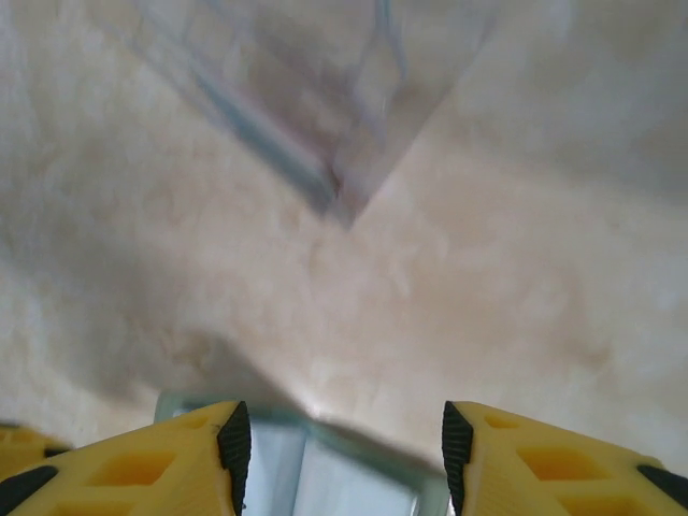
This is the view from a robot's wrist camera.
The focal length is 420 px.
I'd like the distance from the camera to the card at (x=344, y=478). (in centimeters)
Maybe 22 centimeters.
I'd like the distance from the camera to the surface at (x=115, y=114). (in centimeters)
Maybe 28 centimeters.
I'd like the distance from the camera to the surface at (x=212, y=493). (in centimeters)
Maybe 7 centimeters.
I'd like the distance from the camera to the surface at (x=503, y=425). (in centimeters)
Maybe 8 centimeters.
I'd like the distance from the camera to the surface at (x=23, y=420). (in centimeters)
Maybe 34 centimeters.
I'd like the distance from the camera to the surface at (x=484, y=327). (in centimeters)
Maybe 19 centimeters.
